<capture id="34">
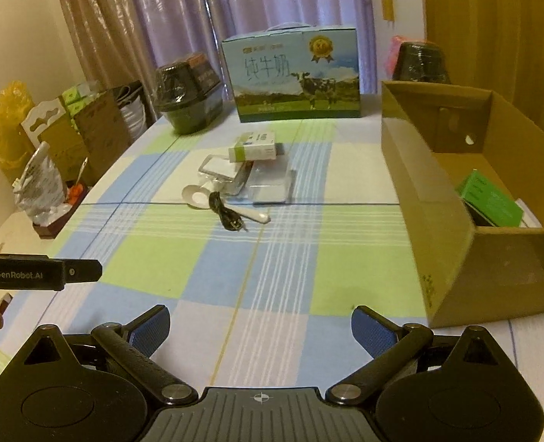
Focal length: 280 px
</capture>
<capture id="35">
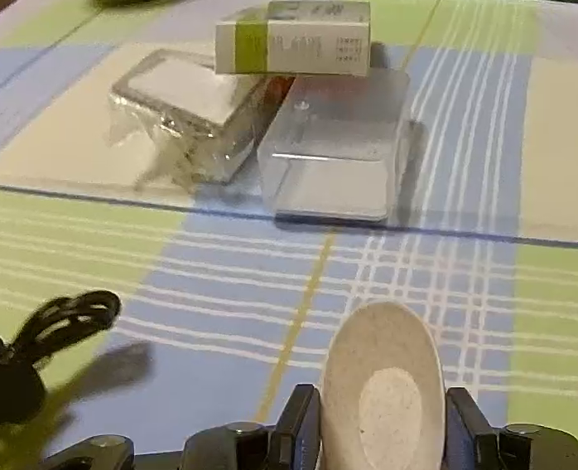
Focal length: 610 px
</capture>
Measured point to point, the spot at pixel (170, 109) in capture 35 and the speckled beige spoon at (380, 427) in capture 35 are 18.8 centimeters apart.
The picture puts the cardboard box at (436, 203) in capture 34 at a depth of 22.1 centimeters.
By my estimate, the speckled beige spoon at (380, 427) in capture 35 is 13.7 centimeters from the camera.
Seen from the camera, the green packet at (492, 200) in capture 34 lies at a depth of 16.8 centimeters.
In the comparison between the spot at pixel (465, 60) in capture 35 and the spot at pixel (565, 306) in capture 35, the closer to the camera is the spot at pixel (565, 306) in capture 35.
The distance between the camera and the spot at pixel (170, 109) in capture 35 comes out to 27.7 centimeters.
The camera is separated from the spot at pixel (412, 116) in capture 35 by 31.3 centimeters.
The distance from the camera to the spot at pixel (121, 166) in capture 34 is 60.0 centimeters.
